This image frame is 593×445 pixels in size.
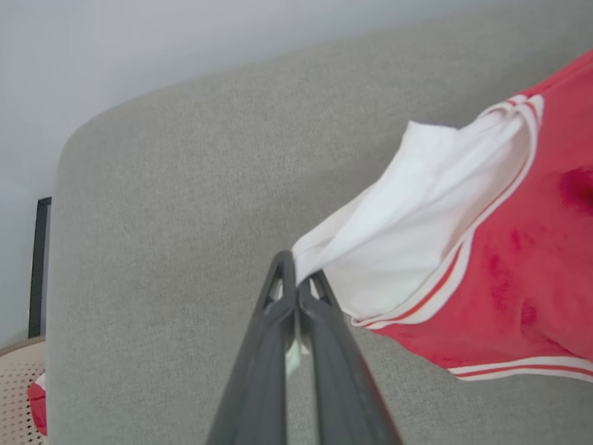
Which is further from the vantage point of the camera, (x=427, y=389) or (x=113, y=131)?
(x=113, y=131)

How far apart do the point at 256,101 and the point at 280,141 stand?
62 millimetres

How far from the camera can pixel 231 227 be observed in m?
0.273

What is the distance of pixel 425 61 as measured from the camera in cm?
30.1

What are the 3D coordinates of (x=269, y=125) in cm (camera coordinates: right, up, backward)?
(-2.8, 9.9, -30.6)

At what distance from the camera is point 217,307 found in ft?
0.826

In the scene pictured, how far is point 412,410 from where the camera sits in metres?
0.214

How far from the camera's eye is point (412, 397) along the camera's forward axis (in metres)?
0.215

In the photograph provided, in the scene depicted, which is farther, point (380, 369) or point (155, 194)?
point (155, 194)

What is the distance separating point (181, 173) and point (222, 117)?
0.250 feet

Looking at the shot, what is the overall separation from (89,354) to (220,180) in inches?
7.48

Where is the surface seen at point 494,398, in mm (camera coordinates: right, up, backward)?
(138, -123, -209)

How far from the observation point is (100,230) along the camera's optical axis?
29.9 centimetres

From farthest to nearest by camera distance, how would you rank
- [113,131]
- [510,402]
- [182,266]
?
[113,131] → [182,266] → [510,402]

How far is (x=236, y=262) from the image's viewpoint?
0.261 meters

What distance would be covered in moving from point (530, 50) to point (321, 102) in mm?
213

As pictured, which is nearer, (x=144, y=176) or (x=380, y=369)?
(x=380, y=369)

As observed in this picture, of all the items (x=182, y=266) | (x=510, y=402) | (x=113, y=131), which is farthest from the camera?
(x=113, y=131)

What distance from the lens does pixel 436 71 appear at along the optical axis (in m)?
0.294

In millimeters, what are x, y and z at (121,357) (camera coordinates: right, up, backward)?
(-146, -113, -253)

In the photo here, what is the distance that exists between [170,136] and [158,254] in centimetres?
13.2

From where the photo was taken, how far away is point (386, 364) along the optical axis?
0.221 m

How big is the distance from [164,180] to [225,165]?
0.218 ft
